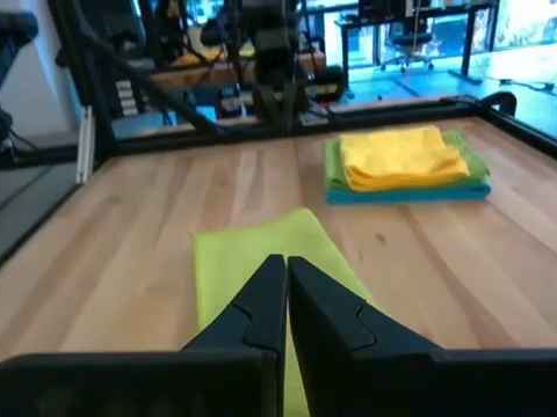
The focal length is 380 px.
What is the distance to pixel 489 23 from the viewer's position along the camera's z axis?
4.437 meters

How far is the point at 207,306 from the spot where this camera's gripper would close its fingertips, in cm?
25.4

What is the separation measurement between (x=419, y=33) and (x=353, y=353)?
204.55 inches

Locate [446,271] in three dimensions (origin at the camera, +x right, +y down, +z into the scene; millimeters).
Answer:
(155, 59, 358)

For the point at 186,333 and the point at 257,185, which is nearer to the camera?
the point at 186,333

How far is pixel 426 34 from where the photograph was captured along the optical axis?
4.525 metres

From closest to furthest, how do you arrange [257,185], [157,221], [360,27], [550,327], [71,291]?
[550,327] < [71,291] < [157,221] < [257,185] < [360,27]

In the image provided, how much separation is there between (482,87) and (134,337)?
14.241ft

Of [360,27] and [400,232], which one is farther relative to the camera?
[360,27]

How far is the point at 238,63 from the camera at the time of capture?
1.729m

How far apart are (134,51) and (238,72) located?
0.643 m

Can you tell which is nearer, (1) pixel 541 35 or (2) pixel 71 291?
(2) pixel 71 291

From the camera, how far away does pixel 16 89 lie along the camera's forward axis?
3495mm

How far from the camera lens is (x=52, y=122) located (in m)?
3.675

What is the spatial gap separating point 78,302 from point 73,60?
50.0cm

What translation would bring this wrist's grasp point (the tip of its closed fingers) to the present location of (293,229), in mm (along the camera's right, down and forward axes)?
(11, 6, 332)

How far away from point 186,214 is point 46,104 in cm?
391.9

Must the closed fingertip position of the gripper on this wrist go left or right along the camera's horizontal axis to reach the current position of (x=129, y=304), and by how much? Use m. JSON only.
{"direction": "left", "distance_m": 0.148}

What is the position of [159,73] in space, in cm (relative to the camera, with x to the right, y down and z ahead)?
(-56.3, -63.9, 175.6)

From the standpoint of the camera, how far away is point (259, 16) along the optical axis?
516 mm

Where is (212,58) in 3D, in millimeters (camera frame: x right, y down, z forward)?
(-318, -727, 1811)

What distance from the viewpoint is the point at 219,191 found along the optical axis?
556 millimetres

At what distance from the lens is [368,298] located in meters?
0.335

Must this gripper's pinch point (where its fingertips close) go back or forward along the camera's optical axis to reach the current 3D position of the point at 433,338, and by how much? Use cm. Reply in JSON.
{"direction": "forward", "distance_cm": 18.4}

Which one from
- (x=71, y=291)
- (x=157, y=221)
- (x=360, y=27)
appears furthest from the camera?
(x=360, y=27)

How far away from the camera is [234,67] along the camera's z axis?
1704mm

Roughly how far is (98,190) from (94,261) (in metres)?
0.222
